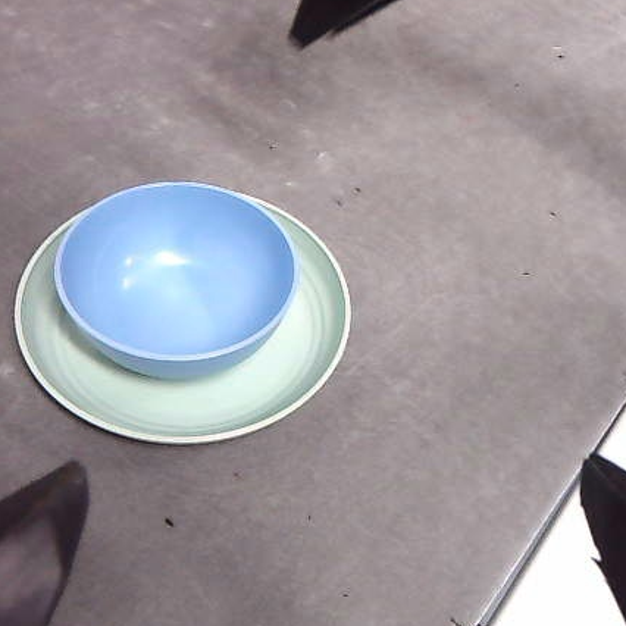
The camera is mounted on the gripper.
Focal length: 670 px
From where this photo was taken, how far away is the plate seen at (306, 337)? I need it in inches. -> 17.0
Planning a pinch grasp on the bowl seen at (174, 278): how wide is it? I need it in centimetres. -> 13.2
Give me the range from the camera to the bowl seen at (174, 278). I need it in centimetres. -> 44.1
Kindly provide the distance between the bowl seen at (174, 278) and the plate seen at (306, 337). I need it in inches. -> 3.8
